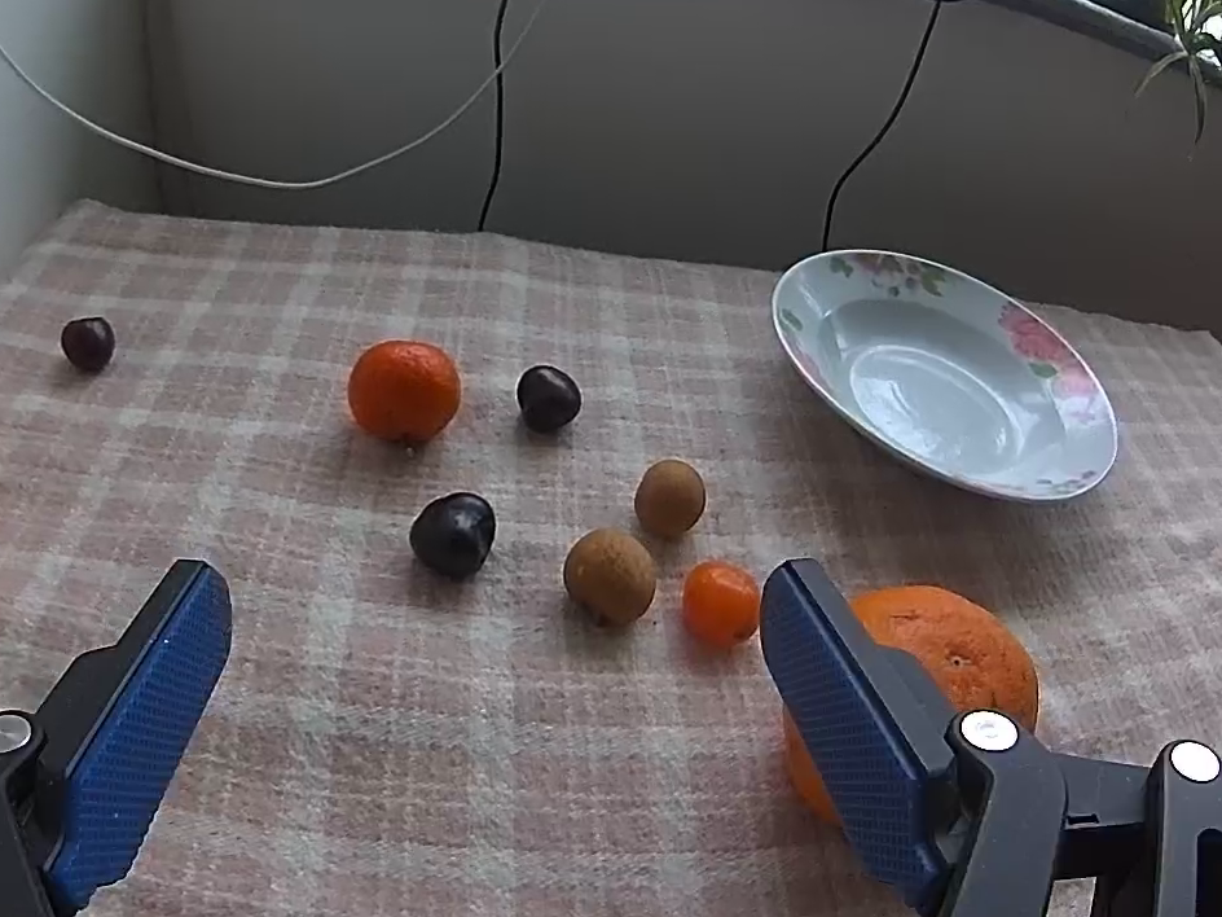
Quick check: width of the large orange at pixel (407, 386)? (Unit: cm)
Around 4 centimetres, I'd say.
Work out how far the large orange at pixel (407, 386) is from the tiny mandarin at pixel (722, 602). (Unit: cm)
The distance is about 13 centimetres.
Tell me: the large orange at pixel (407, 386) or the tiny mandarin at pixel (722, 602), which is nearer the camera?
The tiny mandarin is closer.
